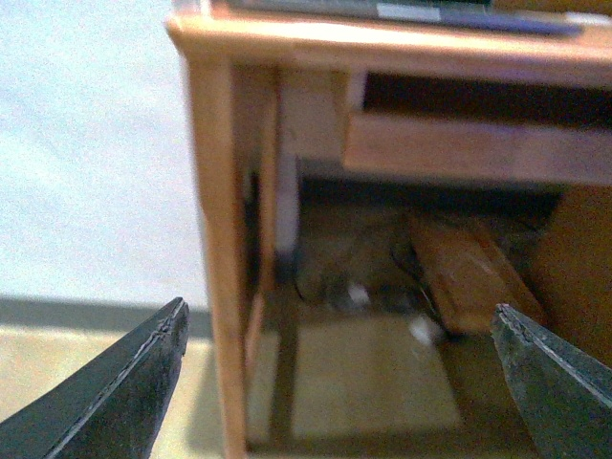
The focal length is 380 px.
[request] Estimate the distance that separates the spot at (351,65) and the spot at (440,171). Answer in centimetres.
[reply] 11.9
[request] How far do you reckon the spot at (484,271) is from the spot at (519,288), in centimetres?
[reply] 9.9
[request] Answer this for the image: the spot at (519,288) closer to the camera than the spot at (440,171)?
[reply] No.
[request] I'd like the distance from the camera to the spot at (484,271). Answer in centimetres.
[reply] 107.9
[request] The spot at (426,76) and the spot at (175,370): which is further from the camera?
[reply] spot at (426,76)
[request] Check: the spot at (135,436) nearer than 20 cm to camera?
[reply] Yes.
[request] What is the Euclidean distance between the spot at (175,370) and the spot at (426,76), in centimetres?
[reply] 28.4
[request] what is distance of the spot at (351,65) to the camera
Answer in centimetres.
[reply] 28.8
